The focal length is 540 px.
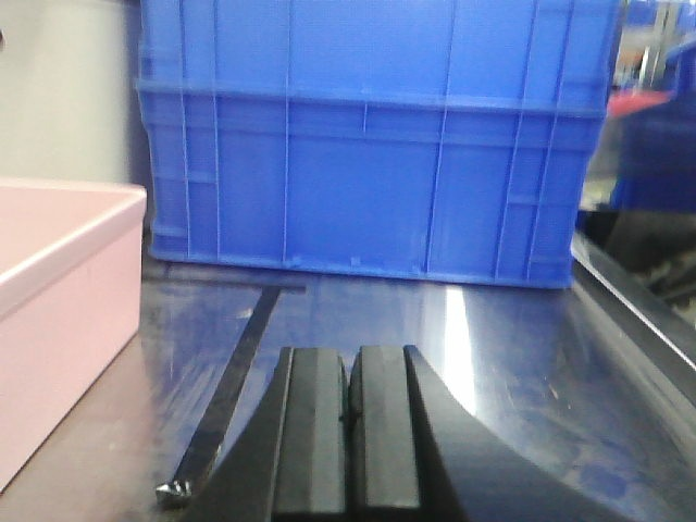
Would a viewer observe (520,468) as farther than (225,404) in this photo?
No

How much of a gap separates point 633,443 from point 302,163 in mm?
340

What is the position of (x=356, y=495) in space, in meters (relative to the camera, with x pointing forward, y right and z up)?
(0.074, 0.001, -0.034)

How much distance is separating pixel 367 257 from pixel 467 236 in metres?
0.098

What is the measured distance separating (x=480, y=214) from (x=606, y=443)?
0.242 meters

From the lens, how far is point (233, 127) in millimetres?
498

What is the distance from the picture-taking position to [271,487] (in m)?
0.069

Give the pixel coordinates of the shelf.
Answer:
(489, 348)

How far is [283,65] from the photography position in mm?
483

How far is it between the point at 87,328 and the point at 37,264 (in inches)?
3.04

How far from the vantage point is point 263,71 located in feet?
1.591

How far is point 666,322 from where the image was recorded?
440mm

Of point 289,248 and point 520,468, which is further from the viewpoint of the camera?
point 289,248

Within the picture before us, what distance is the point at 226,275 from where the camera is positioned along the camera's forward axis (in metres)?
0.519

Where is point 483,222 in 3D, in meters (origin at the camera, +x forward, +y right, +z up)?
(0.514, 0.129, 0.020)

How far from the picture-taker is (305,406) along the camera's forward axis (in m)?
0.089

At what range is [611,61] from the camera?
0.468m

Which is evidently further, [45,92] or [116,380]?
[45,92]
